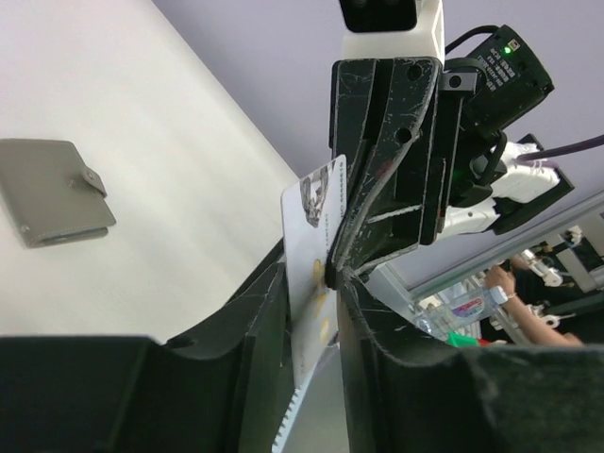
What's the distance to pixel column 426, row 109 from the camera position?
18.2 cm
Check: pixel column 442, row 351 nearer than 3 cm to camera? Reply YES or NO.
NO
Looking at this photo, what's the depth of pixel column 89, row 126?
43.5 cm
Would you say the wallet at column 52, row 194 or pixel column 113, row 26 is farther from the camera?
pixel column 113, row 26
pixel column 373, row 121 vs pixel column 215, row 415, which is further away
pixel column 373, row 121
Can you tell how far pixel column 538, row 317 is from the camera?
115.5 cm
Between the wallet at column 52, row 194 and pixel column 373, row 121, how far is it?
31.1 cm
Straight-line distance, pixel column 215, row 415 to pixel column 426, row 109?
16.9 cm
